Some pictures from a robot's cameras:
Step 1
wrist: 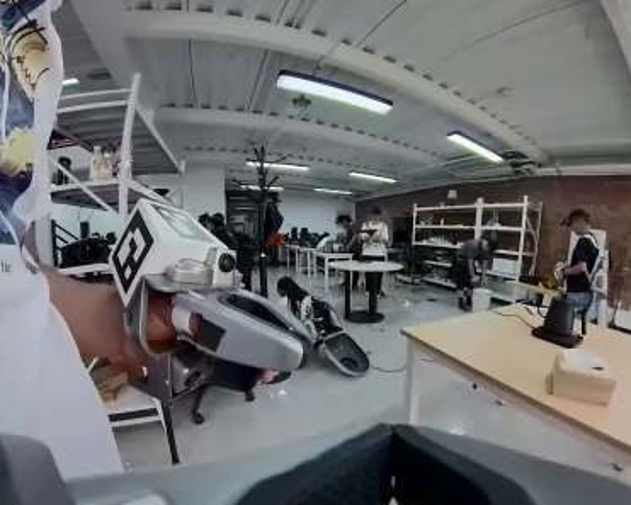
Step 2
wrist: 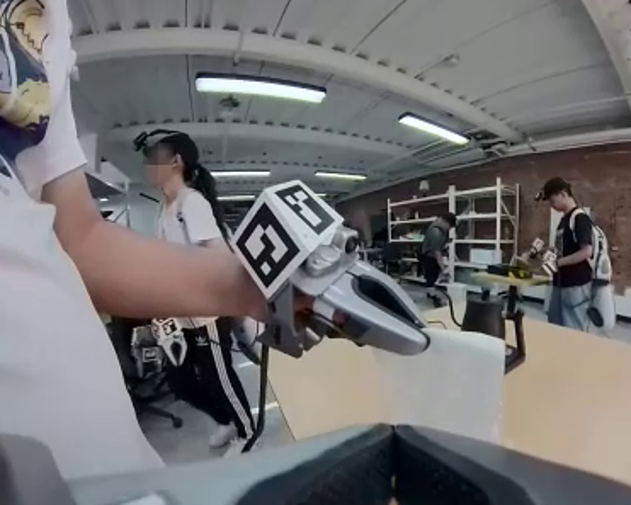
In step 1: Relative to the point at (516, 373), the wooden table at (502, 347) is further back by 0.17 m.
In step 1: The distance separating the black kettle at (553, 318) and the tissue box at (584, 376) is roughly 0.47 m.
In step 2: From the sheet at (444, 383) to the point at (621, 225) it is 4.07 m.
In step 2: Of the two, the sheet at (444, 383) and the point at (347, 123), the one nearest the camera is the sheet at (444, 383).
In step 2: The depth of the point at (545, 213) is 2.91 m.
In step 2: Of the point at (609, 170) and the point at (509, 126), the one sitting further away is the point at (509, 126).
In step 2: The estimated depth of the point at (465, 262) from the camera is 4.00 m.
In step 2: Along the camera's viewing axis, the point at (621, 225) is 1.82 m out.
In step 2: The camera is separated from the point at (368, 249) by 5.84 m.
